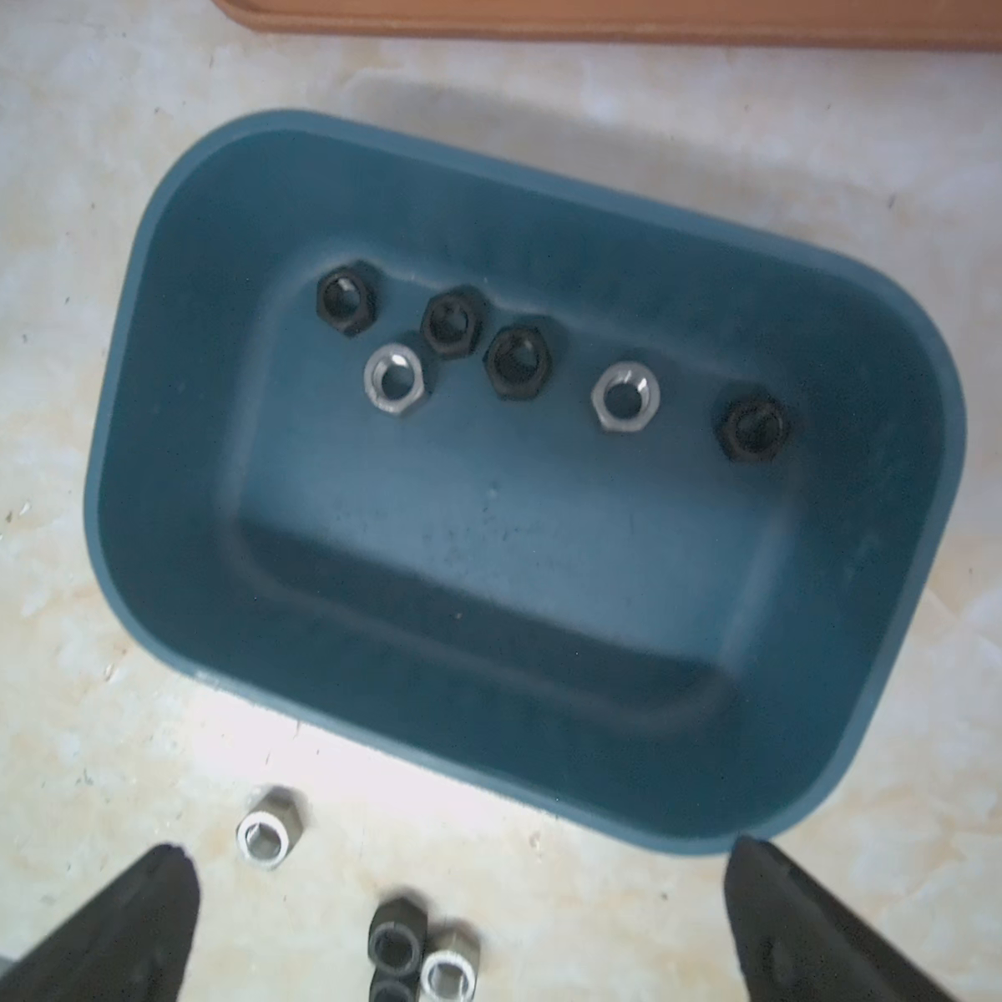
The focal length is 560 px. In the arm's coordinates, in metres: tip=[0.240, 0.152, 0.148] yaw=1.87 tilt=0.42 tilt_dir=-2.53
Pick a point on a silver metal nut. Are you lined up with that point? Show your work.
Silver metal nut: at (270, 829)
Where the gripper would land: (513, 638)
Error right in the image ≈ -0.108 m
Error up in the image ≈ -0.086 m
Image right, in the arm's axes = (cos(yaw), sin(yaw)) = (cos(1.87), sin(1.87)) = (-0.295, 0.956)
Image up, in the arm's axes = (-sin(yaw), cos(yaw)) = (-0.956, -0.295)
Move = error right × image right + error up × image up = -0.108 × (-0.295, 0.956) + (-0.086) × (-0.956, -0.295) = (0.114, -0.078) m
Target = tip + move = (0.240, 0.152) + (0.114, -0.078) = (0.354, 0.074) m
Length of the move = √(0.114² + (-0.078)²) = 0.138 m
Lined up (within 0.02 m)? 0.138 ≥ 0.02, so no
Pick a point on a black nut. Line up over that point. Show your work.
Black nut: at (343, 286)
Where the gripper would land: (513, 638)
Error right in the image ≈ -0.068 m
Error up in the image ≈ 0.132 m
Image right, in the arm's axes = (cos(yaw), sin(yaw)) = (cos(1.87), sin(1.87)) = (-0.295, 0.956)
Image up, in the arm's axes = (-sin(yaw), cos(yaw)) = (-0.956, -0.295)
Move = error right × image right + error up × image up = -0.068 × (-0.295, 0.956) + 0.132 × (-0.956, -0.295) = (-0.106, -0.104) m
Target = tip + move = (0.240, 0.152) + (-0.106, -0.104) = (0.134, 0.048) m
Length of the move = √((-0.106)² + (-0.104)²) = 0.148 m
Already lined up (within 0.02 m)? 0.148 ≥ 0.02, so no
